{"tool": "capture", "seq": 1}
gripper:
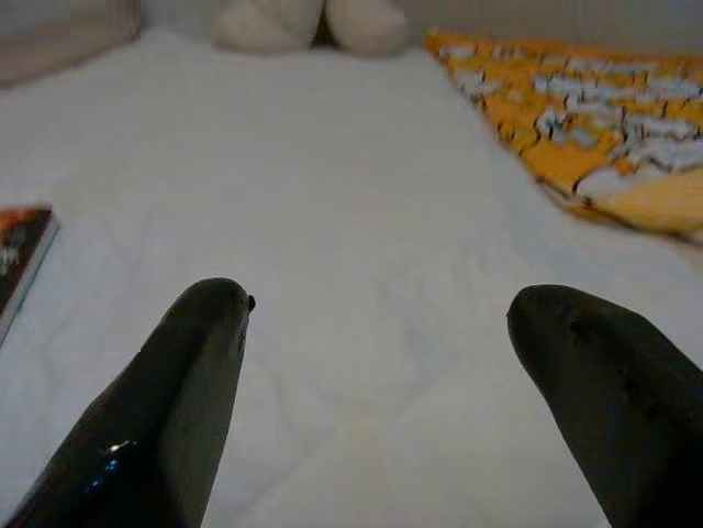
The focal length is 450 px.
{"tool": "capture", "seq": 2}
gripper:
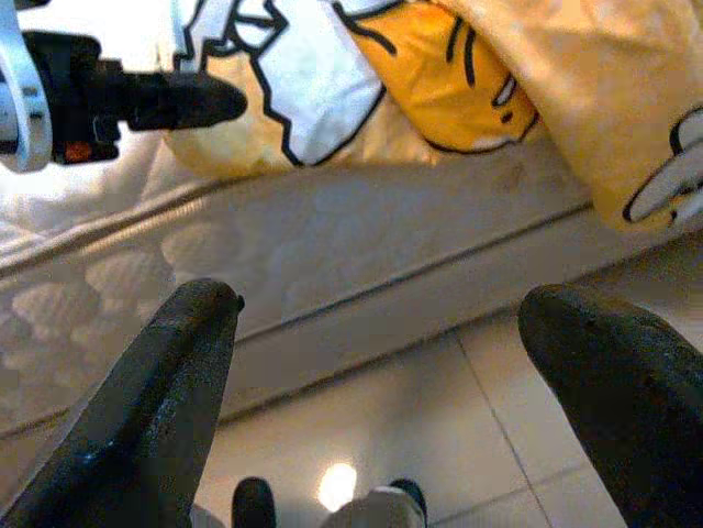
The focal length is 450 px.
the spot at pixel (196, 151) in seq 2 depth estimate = 11.9 inches.
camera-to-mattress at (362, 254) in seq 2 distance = 18.1 inches.
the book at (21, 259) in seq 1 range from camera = 14.5 inches.
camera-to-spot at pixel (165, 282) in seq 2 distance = 15.4 inches.
